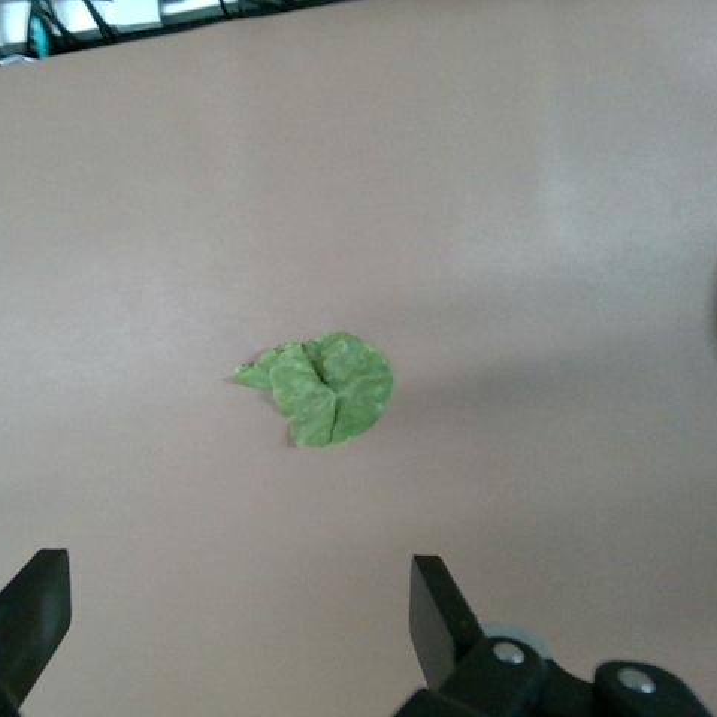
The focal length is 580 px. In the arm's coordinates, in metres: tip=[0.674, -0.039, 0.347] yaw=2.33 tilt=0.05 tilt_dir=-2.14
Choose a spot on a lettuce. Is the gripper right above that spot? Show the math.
Lettuce: pixel (323, 384)
Going straight down, the gripper lands at: (272, 421)
Error right in the image ≈ 0.045 m
Error up in the image ≈ 0.033 m
Image right, in the arm's axes = (cos(yaw), sin(yaw)) = (cos(2.33), sin(2.33)) = (-0.688, 0.725)
Image up, in the arm's axes = (-sin(yaw), cos(yaw)) = (-0.725, -0.688)
Move = error right × image right + error up × image up = 0.045 × (-0.688, 0.725) + 0.033 × (-0.725, -0.688) = (-0.055, 0.010) m
Target = tip + move = (0.674, -0.039) + (-0.055, 0.010) = (0.619, -0.029) m
Distance to move = √((-0.055)² + 0.010²) = 0.056 m
Lined up (within 0.02 m)? 0.056 ≥ 0.02, so no
